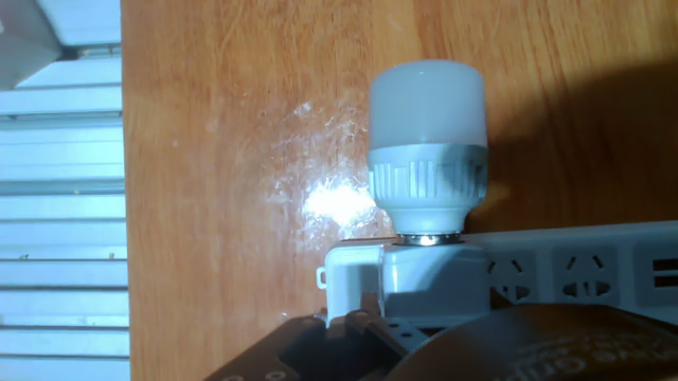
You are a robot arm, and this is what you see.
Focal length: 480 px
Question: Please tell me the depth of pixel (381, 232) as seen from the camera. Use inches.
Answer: It's roughly 11.8 inches from the lens.

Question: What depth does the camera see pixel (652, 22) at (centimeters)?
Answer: The camera is 28.4 centimeters from pixel (652, 22).

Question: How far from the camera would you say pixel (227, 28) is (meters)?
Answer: Somewhere near 0.310 meters.

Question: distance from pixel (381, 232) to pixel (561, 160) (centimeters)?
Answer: It's about 11.7 centimeters.

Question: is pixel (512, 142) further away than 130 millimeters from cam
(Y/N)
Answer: Y

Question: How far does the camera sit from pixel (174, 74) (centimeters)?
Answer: The camera is 31.3 centimeters from pixel (174, 74).

